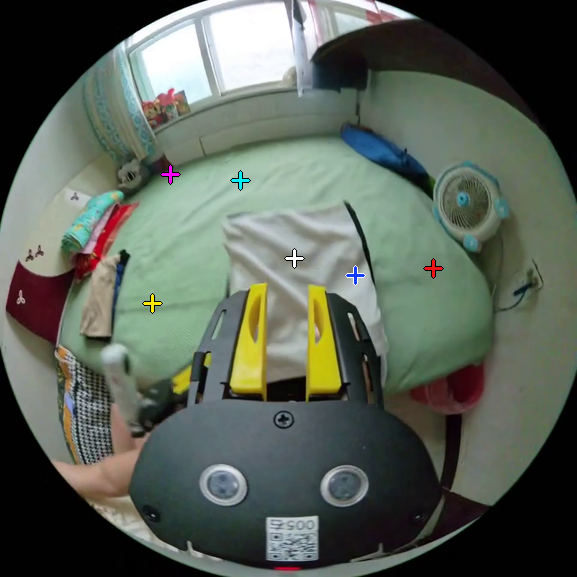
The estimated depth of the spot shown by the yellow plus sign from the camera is 389 mm.
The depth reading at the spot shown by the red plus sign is 329 mm.
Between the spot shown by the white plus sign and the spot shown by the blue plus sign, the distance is 105 mm.
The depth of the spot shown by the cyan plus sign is 636 mm.
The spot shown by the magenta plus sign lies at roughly 919 mm from the camera.
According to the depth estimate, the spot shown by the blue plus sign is 263 mm from the camera.
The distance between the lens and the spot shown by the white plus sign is 269 mm.
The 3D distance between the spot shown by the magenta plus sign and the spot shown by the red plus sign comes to 1657 mm.
